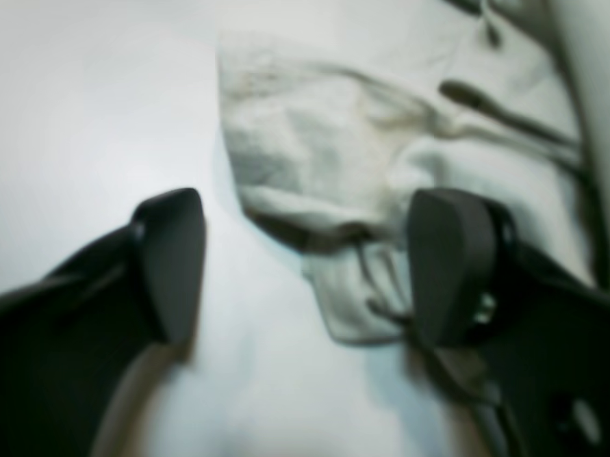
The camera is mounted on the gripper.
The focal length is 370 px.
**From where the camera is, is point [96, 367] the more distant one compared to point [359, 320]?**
no

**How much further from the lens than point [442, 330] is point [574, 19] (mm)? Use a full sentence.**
In this image, point [574, 19] is behind point [442, 330] by roughly 29 mm.

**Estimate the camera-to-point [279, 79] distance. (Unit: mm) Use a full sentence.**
The distance between the lens and point [279, 79] is 114 mm.

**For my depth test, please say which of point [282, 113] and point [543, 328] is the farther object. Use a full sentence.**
Checking point [282, 113] against point [543, 328], the farther from the camera turns out to be point [282, 113].

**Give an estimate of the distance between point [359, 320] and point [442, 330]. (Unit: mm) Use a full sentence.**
Measured in 3D, the distance from point [359, 320] to point [442, 330] is 36 mm.

